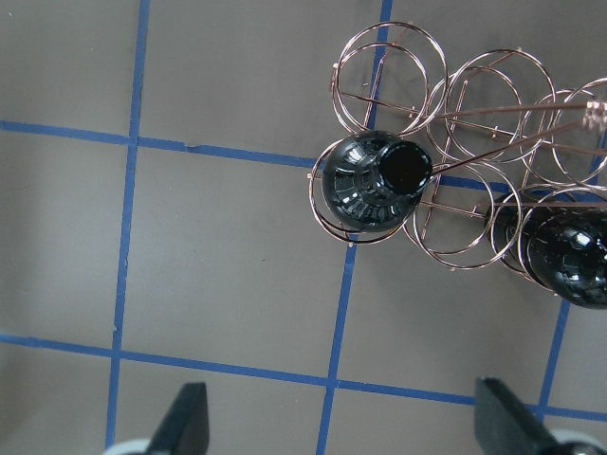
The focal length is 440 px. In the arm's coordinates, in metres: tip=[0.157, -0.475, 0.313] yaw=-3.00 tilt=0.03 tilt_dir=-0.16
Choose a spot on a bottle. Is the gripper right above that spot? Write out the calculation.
Bottle: pixel (376, 172)
Spot straight below the gripper: (327, 257)
Error right in the image ≈ 0.021 m
Error up in the image ≈ 0.081 m
Image right, in the arm's axes = (cos(yaw), sin(yaw)) = (cos(-3.00), sin(-3.00)) = (-0.990, -0.141)
Image up, in the arm's axes = (-sin(yaw), cos(yaw)) = (0.141, -0.990)
Move = error right * image right + error up * image up = 0.021 * (-0.990, -0.141) + 0.081 * (0.141, -0.990) = (-0.009, -0.083) m
Target = tip + move = (0.157, -0.475) + (-0.009, -0.083) = (0.148, -0.558) m
Distance to move = sqrt((-0.009)^2 + (-0.083)^2) = 0.083 m
Lined up (within 0.02 m)? 0.083 >= 0.02, so no
